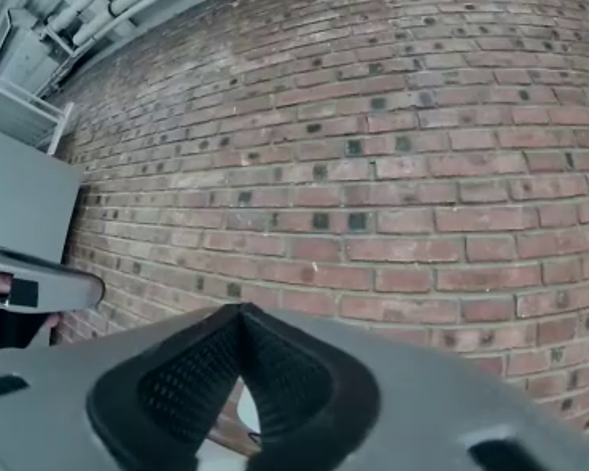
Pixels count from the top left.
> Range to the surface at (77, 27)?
85.4 centimeters
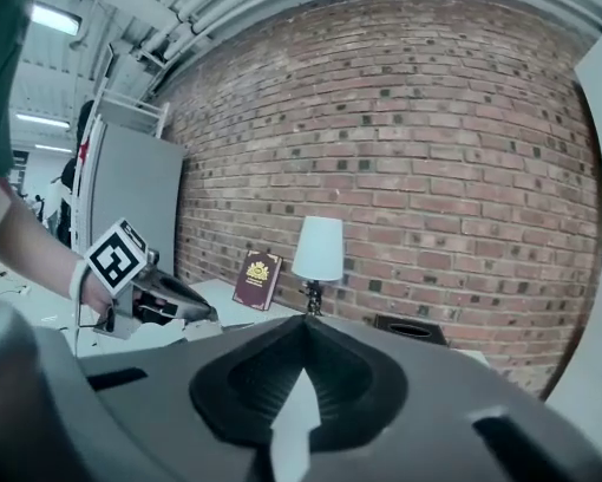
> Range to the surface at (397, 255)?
54.2 centimeters
